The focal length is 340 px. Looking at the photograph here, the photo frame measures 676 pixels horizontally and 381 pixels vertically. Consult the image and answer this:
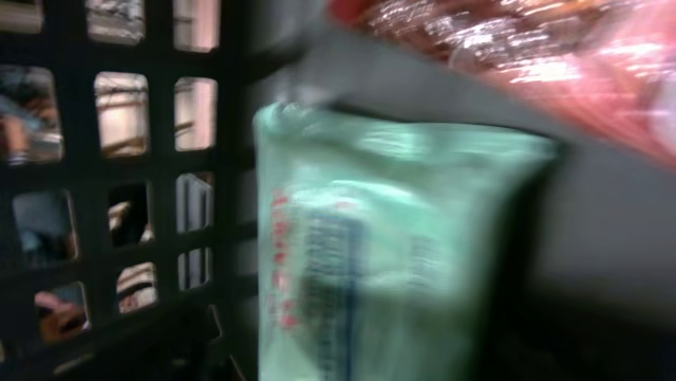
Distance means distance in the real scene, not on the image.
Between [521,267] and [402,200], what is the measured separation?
0.100ft

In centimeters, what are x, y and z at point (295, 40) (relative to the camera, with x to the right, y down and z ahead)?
(-1.5, -4.9, 11.2)

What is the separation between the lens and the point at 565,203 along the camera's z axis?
7.1 centimetres

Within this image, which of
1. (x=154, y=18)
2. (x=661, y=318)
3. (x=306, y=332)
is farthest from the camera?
(x=154, y=18)

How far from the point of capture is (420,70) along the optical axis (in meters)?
0.086

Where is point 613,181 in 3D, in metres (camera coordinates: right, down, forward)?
(0.053, -0.002, 0.065)

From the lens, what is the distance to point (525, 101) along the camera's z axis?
0.072 metres

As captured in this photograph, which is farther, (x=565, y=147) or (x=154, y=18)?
(x=154, y=18)

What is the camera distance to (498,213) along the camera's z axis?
0.072 metres

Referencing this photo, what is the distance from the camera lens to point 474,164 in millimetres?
72

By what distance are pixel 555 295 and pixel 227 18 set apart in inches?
5.20

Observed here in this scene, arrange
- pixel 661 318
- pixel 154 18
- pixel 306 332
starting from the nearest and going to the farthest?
pixel 661 318, pixel 306 332, pixel 154 18

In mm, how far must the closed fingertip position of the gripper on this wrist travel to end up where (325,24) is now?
84

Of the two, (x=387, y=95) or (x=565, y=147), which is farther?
(x=387, y=95)

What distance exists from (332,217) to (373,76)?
0.135 feet

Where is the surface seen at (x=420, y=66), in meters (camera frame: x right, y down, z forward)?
(0.020, -0.031, 0.086)

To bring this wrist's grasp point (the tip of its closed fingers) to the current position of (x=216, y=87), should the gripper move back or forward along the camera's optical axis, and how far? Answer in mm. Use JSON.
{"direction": "forward", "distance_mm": 34}

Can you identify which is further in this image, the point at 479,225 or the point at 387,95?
the point at 387,95

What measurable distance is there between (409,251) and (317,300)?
27mm

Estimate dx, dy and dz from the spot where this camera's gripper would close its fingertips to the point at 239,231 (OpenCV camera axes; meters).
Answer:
(-0.042, -0.017, 0.052)

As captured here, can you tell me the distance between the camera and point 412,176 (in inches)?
3.04

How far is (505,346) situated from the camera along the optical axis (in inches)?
3.04

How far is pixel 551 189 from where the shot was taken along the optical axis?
72 millimetres

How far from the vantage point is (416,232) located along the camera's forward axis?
7.5 cm

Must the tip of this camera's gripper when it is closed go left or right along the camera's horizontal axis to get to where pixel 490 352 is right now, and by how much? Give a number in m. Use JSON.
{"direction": "right", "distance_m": 0.037}

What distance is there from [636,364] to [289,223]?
0.081 metres

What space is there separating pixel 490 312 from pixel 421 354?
2.0 cm
